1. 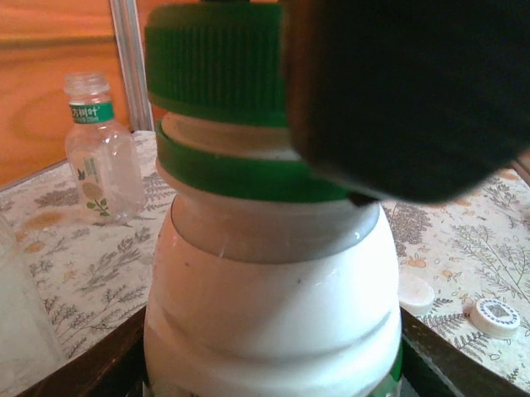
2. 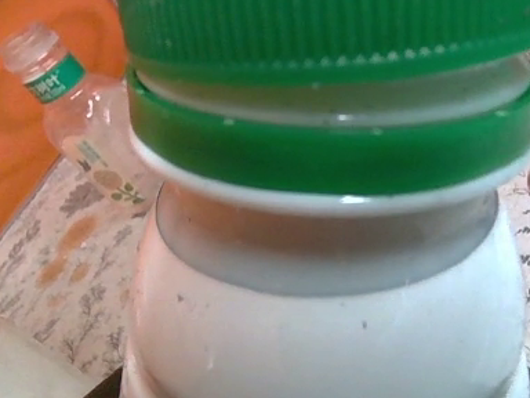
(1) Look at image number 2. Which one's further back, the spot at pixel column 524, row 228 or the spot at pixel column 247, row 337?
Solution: The spot at pixel column 524, row 228 lies farther out.
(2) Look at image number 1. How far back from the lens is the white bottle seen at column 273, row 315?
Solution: It's roughly 4.7cm from the lens.
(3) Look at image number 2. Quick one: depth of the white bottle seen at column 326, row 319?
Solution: Somewhere near 4.6cm.
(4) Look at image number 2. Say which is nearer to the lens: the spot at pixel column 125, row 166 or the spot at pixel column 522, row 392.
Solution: That would be the spot at pixel column 522, row 392.
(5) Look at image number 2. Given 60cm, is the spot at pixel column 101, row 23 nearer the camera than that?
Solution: no
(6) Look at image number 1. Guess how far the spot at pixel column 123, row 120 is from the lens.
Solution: Close to 72.4cm.
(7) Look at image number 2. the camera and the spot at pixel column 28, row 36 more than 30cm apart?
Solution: yes
